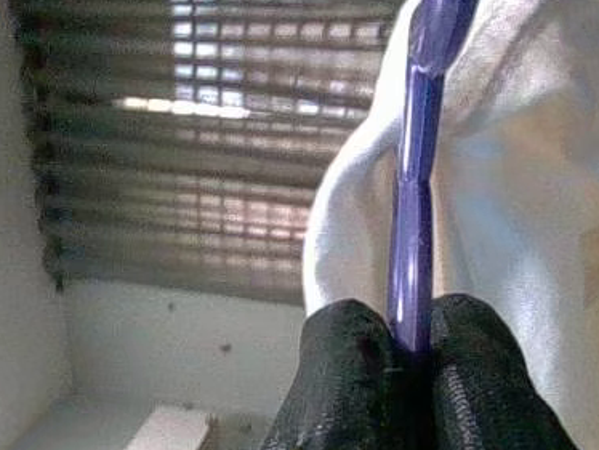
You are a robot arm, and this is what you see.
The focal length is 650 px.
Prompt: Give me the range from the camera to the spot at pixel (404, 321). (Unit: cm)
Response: About 8.2 cm

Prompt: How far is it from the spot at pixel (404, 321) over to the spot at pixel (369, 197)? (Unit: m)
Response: About 0.047 m

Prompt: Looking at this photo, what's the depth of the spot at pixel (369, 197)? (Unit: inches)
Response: About 5.0 in

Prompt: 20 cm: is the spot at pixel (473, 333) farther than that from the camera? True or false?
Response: False

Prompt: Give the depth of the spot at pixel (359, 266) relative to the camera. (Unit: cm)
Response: About 12.9 cm

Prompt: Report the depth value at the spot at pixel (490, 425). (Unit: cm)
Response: About 6.2 cm

